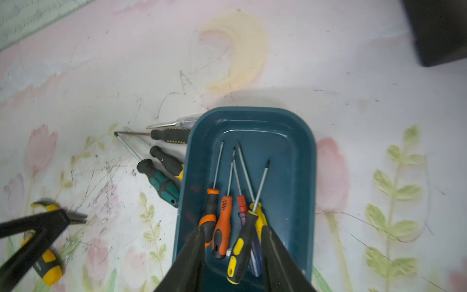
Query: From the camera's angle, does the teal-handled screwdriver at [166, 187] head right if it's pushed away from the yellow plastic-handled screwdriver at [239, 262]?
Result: no
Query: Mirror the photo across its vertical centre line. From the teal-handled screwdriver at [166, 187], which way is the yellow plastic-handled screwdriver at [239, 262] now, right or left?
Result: left
